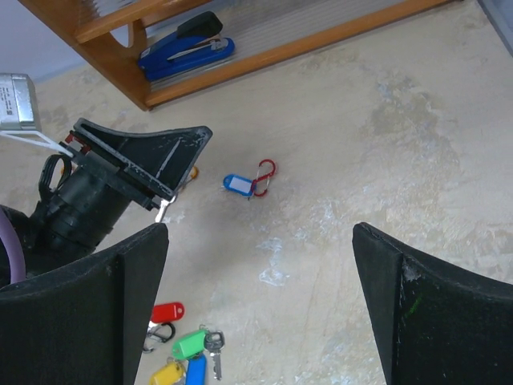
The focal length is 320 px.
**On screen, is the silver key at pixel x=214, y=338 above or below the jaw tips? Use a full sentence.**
The silver key at pixel x=214, y=338 appears below the jaw tips in the 2D image.

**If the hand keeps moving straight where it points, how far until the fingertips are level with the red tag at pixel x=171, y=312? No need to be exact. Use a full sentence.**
The fingertips would draw level with the red tag at pixel x=171, y=312 after a forward move of 5 cm.

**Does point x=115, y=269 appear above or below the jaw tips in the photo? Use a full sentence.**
Point x=115, y=269 appears below the jaw tips in the photo.

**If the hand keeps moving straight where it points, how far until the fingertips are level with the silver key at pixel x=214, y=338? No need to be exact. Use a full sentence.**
The fingertips would draw level with the silver key at pixel x=214, y=338 after a forward move of 2 cm.

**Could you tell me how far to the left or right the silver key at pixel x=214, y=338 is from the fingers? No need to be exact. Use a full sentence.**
The left-right offset of the silver key at pixel x=214, y=338 with respect to the end effector is 6 cm left.

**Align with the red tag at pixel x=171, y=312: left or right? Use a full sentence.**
Horizontally, the red tag at pixel x=171, y=312 is offset from the gripper to the left.

